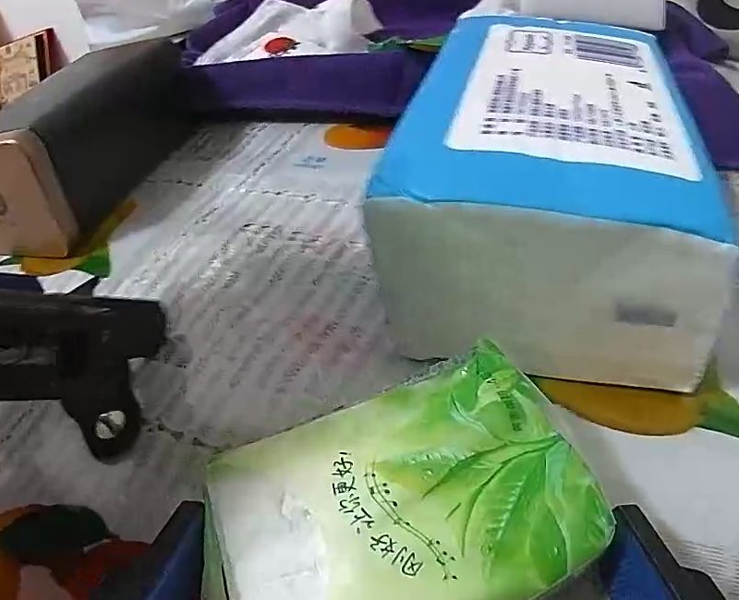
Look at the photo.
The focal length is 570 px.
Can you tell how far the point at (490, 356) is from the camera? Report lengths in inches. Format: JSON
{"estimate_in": 4.7}
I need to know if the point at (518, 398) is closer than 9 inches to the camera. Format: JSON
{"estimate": true}
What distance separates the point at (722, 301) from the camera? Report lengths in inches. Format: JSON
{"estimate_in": 4.5}
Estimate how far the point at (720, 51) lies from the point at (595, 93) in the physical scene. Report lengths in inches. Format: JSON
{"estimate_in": 11.6}
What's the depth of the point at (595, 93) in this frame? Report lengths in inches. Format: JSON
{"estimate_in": 6.0}
